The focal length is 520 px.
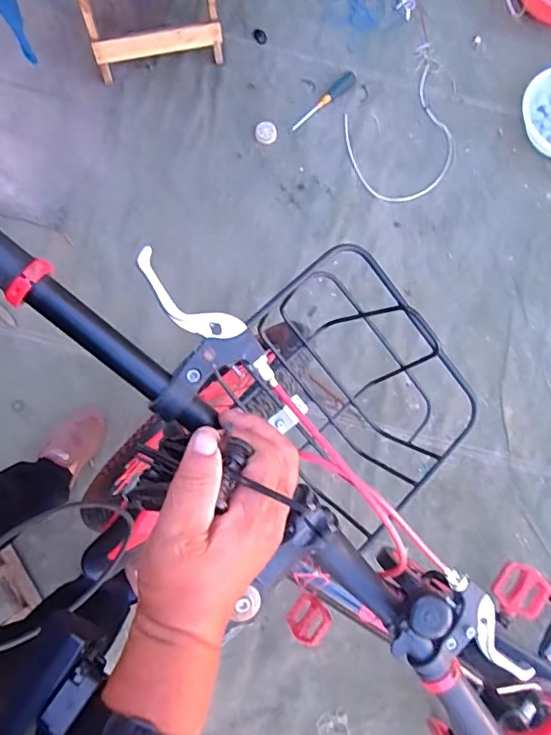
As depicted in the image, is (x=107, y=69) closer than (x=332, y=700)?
No

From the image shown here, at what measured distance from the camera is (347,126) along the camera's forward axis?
4.180 feet

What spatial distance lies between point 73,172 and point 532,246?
112.7 centimetres

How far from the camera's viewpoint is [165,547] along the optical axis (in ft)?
0.921

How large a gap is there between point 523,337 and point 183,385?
1076mm

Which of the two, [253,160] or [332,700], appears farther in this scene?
[253,160]

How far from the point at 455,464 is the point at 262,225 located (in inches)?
28.45

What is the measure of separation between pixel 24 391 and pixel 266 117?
2.870 ft

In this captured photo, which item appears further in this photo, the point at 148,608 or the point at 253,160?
the point at 253,160

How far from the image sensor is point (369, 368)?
48.00 inches

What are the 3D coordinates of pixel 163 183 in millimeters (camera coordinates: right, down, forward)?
(-277, -457, 1300)

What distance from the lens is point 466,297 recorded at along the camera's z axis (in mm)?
1245

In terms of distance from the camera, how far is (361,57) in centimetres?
128.8

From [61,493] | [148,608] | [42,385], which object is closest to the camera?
[148,608]

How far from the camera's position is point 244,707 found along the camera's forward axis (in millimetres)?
1093

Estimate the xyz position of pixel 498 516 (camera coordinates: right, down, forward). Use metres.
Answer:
(0.494, 0.329, 1.161)

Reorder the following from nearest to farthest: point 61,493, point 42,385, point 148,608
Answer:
point 148,608
point 61,493
point 42,385

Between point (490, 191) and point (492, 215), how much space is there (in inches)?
2.31

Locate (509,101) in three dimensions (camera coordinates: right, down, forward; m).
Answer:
(0.566, -0.644, 1.268)

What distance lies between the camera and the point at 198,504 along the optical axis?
11.17 inches

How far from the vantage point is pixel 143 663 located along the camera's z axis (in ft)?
0.904

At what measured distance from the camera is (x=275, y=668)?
110.7 cm

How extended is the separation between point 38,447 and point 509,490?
1.048 meters
